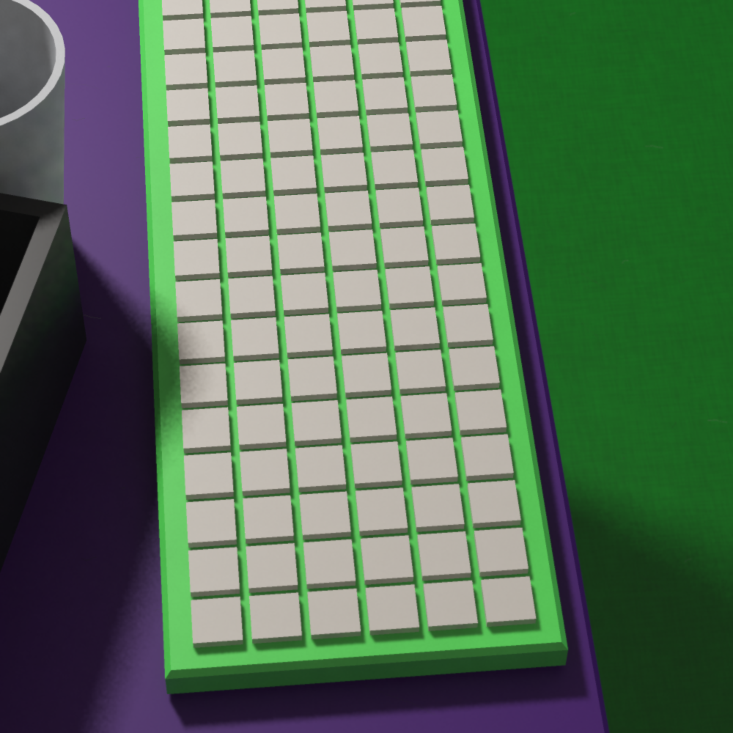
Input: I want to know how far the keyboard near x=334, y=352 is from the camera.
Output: 786 millimetres
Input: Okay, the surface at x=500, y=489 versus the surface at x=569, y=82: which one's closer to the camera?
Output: the surface at x=500, y=489
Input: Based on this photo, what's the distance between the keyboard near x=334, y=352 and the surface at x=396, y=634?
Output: 116 millimetres
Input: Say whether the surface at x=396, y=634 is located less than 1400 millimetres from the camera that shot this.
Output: yes
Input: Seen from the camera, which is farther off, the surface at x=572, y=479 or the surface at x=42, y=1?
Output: the surface at x=572, y=479
